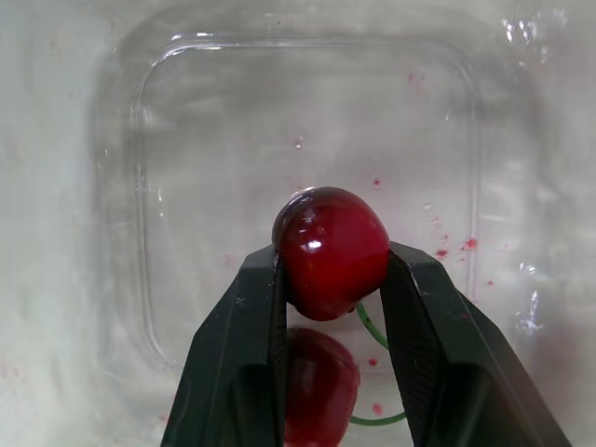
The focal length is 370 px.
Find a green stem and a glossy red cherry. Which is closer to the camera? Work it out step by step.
Green stem: at (365, 318), depth ≈ 10.6 cm
Glossy red cherry: at (330, 237), depth ≈ 8.2 cm
Comparison: 8.2 < 10.6
Answer: glossy red cherry
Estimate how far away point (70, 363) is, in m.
0.108
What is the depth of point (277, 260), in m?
0.086
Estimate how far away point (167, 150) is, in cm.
10.5
